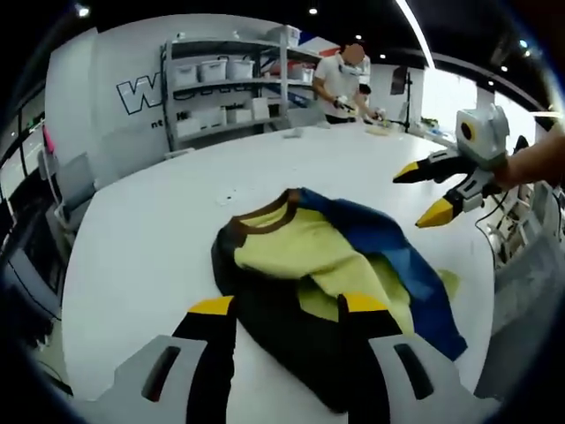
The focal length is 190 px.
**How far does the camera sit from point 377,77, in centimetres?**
396 cm

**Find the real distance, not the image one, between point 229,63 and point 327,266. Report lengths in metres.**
2.33 m

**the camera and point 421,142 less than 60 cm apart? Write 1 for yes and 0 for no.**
0

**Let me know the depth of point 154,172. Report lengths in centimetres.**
63 cm

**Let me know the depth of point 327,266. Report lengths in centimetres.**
19 cm

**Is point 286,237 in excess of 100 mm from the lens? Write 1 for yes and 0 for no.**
1

